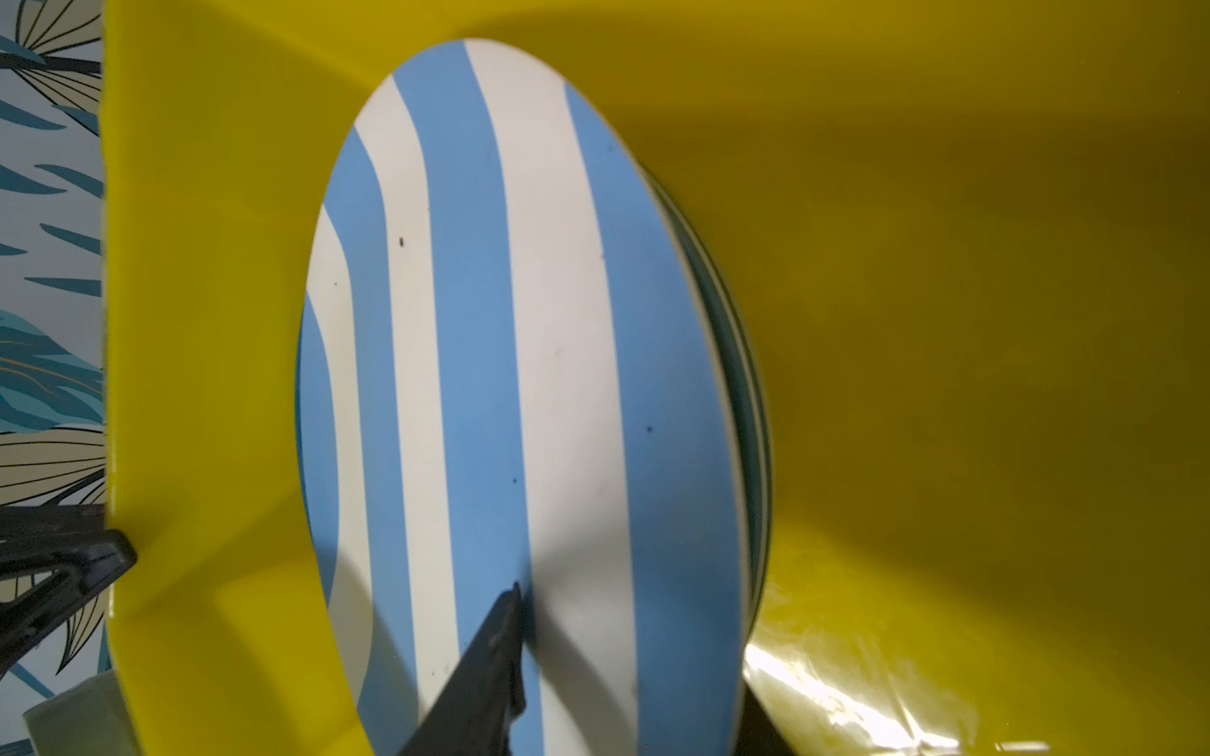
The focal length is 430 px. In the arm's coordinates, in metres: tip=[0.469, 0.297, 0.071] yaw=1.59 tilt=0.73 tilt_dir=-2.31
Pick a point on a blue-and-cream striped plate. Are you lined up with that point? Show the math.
Blue-and-cream striped plate: at (531, 416)
Going straight down, the gripper lands at: (589, 613)
Gap right in the picture ≈ -0.010 m
Gap up in the picture ≈ 0.041 m
Picture right, in the arm's axes = (cos(yaw), sin(yaw)) = (cos(1.59), sin(1.59)) = (-0.019, 1.000)
Picture up, in the arm's axes = (-sin(yaw), cos(yaw)) = (-1.000, -0.019)
Move = gap right × picture right + gap up × picture up = -0.010 × (-0.019, 1.000) + 0.041 × (-1.000, -0.019) = (-0.041, -0.011) m
Goal = tip + move = (0.469, 0.297) + (-0.041, -0.011) = (0.428, 0.286) m
Length of the move = √((-0.041)² + (-0.011)²) = 0.042 m
Lined up (within 0.02 m)? 0.042 ≥ 0.02, so no
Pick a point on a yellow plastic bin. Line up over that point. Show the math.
Yellow plastic bin: at (934, 171)
Going straight down, the gripper lands at: (589, 613)
Gap right in the picture ≈ 0.066 m
Gap up in the picture ≈ 0.092 m
Picture right, in the arm's axes = (cos(yaw), sin(yaw)) = (cos(1.59), sin(1.59)) = (-0.019, 1.000)
Picture up, in the arm's axes = (-sin(yaw), cos(yaw)) = (-1.000, -0.019)
Move = gap right × picture right + gap up × picture up = 0.066 × (-0.019, 1.000) + 0.092 × (-1.000, -0.019) = (-0.093, 0.064) m
Goal = tip + move = (0.469, 0.297) + (-0.093, 0.064) = (0.376, 0.361) m
Length of the move = √((-0.093)² + 0.064²) = 0.113 m
Already lined up (within 0.02 m)? 0.113 ≥ 0.02, so no
